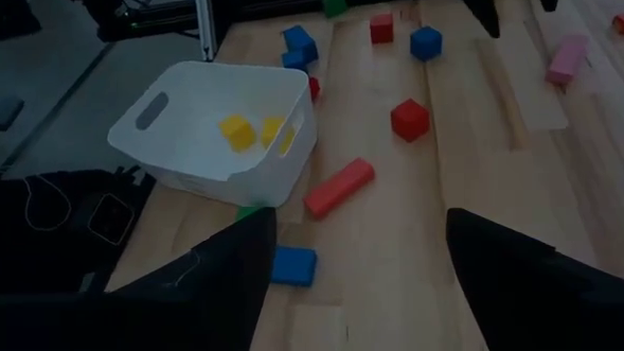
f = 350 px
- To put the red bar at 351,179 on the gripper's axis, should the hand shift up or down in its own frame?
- Down
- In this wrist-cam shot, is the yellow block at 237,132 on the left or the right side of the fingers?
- Left
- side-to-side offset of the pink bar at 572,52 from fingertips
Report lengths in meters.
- 0.274 meters to the right
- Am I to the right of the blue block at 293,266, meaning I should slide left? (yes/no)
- Yes
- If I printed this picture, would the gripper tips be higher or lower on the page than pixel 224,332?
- Higher
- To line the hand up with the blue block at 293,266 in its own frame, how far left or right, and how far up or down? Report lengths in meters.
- 0.044 meters to the left; 0.137 meters down
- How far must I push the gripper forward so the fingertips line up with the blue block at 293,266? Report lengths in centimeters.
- 15.5 centimeters
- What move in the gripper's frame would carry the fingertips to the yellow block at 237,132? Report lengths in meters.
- 0.121 meters to the left; 0.054 meters down; 0.295 meters forward
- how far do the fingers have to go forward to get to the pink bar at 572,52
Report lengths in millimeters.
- 327 millimeters
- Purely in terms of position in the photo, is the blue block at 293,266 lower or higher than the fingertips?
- Lower
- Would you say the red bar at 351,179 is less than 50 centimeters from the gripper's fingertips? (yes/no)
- Yes
